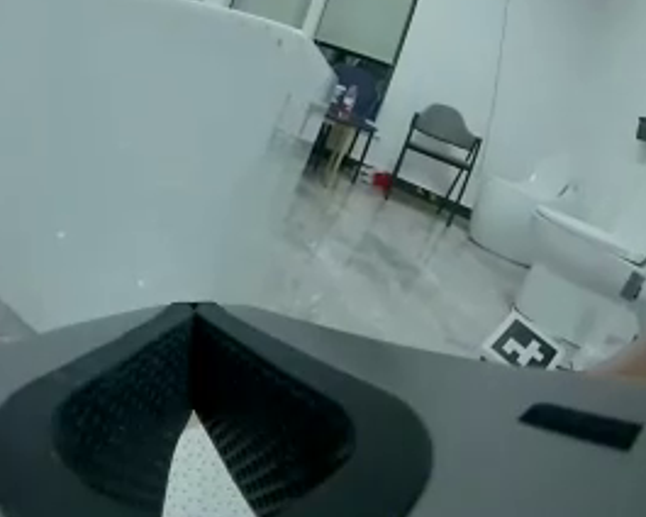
Input: Check whether the distance from the camera to the bathtub located at (69, 154) is below 30 centimetres. (yes/no)
Output: no
Input: Check whether the distance from the camera to point (449, 162) is below 500 centimetres. (yes/no)
Output: yes
Input: Check whether the distance from the camera to point (220, 210) is below 80 centimetres. (yes/no)
Output: yes
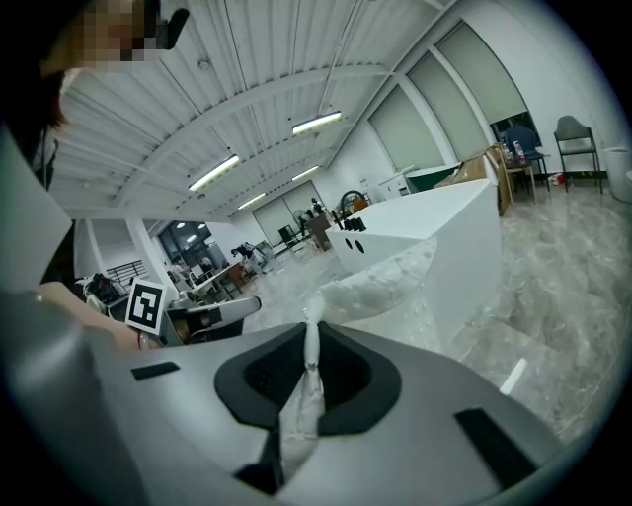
Input: Check whether the distance from the camera to point (365, 154) is below 220 centimetres. (yes/no)
Output: no
Input: Check whether the distance from the camera to the bathtub located at (434, 233) is below 95 centimetres. (yes/no)
Output: yes
Input: Check whether the distance from the camera to point (359, 203) is below 400 centimetres. (yes/no)
Output: no
